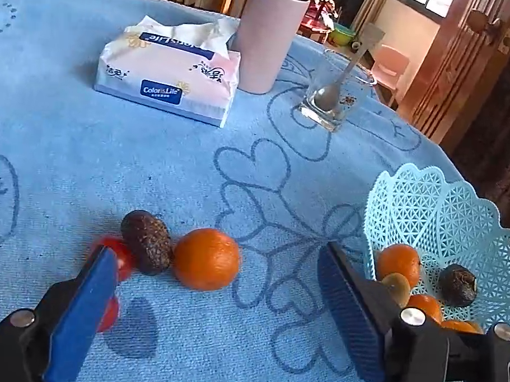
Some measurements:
Input: Would you mind estimating how wide the orange at pixel x=206, y=254 is (cm)?
Output: 3.7
Input: Could you estimate how far the orange at pixel x=206, y=254 is from the camera (cm)?
Output: 18.0
